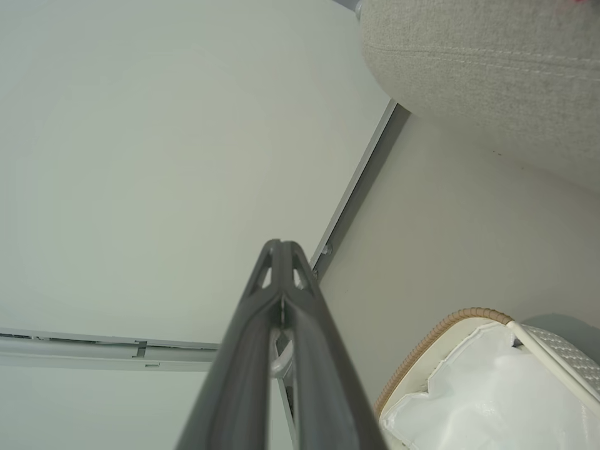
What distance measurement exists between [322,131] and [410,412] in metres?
0.559

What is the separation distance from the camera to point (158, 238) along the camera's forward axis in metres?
0.721

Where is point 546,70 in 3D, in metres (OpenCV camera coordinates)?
(0.141, -0.089, 0.183)

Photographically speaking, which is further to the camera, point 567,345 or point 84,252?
point 84,252

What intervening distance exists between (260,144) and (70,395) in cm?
75.5

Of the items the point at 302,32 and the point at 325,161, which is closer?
the point at 302,32

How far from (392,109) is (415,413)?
0.610m

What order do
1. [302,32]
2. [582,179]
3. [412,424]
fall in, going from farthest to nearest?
1. [302,32]
2. [412,424]
3. [582,179]

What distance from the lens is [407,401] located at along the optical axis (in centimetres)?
45.0

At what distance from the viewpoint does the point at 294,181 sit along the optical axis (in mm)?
758

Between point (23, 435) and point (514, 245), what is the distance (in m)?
1.023

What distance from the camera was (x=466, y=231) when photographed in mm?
584

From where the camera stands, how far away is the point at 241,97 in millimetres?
617

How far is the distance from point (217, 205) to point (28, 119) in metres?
0.397

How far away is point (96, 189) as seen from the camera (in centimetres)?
60.3

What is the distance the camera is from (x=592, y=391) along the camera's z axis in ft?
0.856

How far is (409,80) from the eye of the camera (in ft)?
1.036

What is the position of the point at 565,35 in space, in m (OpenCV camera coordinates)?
(0.140, -0.100, 0.166)

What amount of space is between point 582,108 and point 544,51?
38 mm

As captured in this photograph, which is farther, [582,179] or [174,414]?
[174,414]

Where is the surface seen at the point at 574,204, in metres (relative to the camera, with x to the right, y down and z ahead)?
(0.372, -0.028, 0.440)

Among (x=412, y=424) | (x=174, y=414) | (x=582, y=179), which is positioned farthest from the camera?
(x=174, y=414)

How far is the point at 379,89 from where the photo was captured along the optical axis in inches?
27.48
